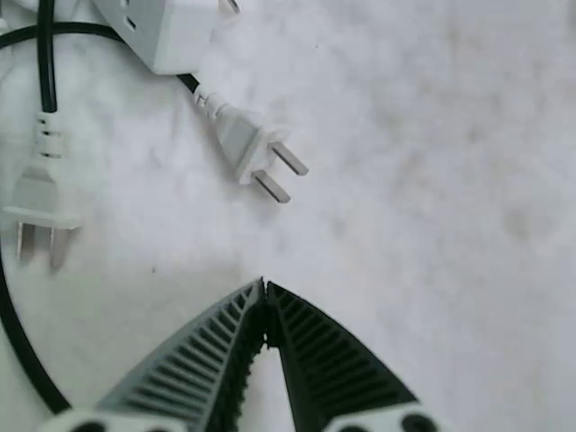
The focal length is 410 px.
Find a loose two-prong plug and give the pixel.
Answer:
(256, 157)

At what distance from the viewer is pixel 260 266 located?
0.14 m

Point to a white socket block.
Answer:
[172,31]

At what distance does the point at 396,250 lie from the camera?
5.34 inches

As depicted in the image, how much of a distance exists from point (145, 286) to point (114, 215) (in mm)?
26

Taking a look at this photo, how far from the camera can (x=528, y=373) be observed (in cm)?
13.1

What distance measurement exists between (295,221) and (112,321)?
7.0 cm

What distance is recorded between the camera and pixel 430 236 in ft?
0.45

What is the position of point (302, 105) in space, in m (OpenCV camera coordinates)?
(0.008, -0.037, 0.141)

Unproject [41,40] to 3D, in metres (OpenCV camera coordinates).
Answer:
(-0.082, -0.059, 0.141)

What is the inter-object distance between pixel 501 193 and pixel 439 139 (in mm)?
27

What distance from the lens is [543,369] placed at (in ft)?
0.43

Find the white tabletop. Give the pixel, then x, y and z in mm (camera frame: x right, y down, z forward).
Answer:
(450, 180), at (57, -11, 137)

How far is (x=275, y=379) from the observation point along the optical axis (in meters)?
0.13

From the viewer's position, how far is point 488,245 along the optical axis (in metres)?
0.14

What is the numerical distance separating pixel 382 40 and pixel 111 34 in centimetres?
9.5

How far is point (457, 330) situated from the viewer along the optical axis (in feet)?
0.43
